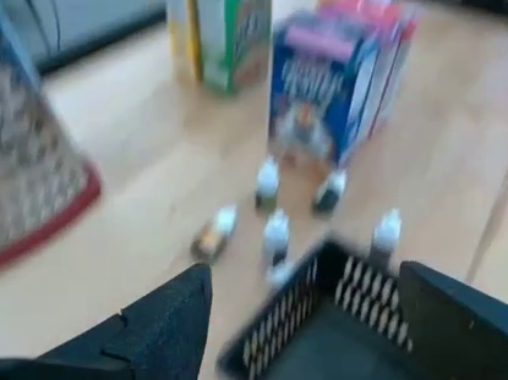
Vertical direction in the photo, the small bottle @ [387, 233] to the black basket @ [318, 363]: down.
The small bottle is, relative to the gripper in this image, on the right.
To line up with the gripper, the black basket @ [318, 363] should be shifted sideways, as seen in the image, to the left.
